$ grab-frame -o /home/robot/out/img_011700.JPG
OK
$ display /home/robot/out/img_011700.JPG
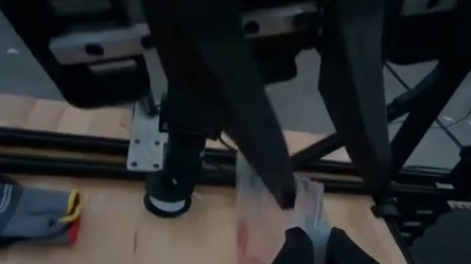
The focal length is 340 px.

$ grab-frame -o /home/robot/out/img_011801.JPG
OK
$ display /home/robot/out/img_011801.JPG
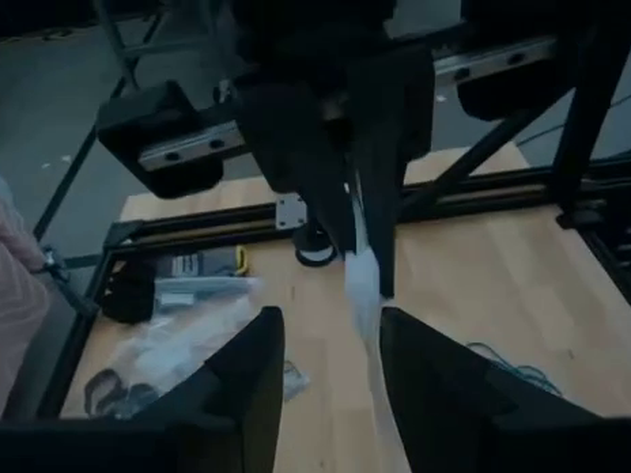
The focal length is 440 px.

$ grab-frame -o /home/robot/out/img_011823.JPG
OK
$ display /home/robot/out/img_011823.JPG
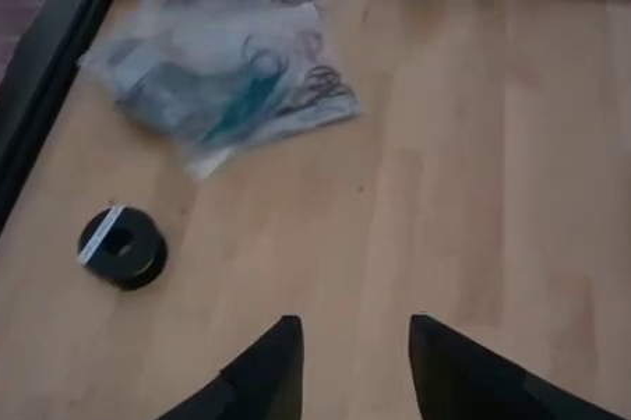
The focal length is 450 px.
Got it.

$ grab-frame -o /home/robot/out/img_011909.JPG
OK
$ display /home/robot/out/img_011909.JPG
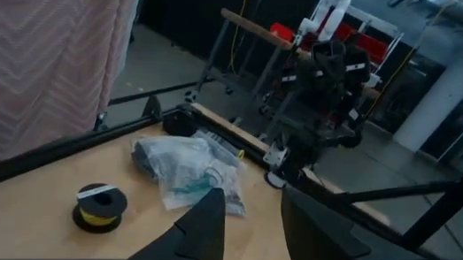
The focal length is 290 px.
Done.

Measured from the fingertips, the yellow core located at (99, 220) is 33.8 cm away.
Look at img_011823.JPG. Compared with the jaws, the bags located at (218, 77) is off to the left.
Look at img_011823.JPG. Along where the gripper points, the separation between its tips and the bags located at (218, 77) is 40.6 cm.
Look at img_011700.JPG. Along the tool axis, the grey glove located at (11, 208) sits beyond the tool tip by 26.9 cm.
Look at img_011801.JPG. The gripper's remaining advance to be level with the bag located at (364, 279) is 3.1 cm.
